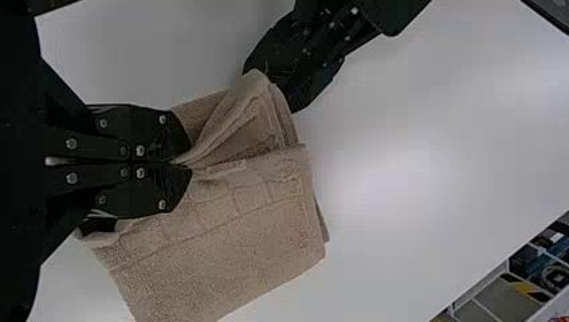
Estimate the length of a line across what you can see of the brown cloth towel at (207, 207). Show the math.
Physical span ≈ 19.5 cm
Edge pixels: (104, 264), (306, 153)
Span in the image = √((306 - 104)² + (264 - 153)²) = 230 px
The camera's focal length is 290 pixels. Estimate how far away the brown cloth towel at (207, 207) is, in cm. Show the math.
Distance = focal length · physical span / span in the image = 290 · 19.5 / 230 = 24.6 cm
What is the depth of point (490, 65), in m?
0.387
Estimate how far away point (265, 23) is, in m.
0.263
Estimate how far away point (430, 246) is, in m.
0.447
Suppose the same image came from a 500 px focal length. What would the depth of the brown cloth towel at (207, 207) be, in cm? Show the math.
Distance = focal length · physical span / span in the image = 500 · 19.5 / 230 = 42.4 cm
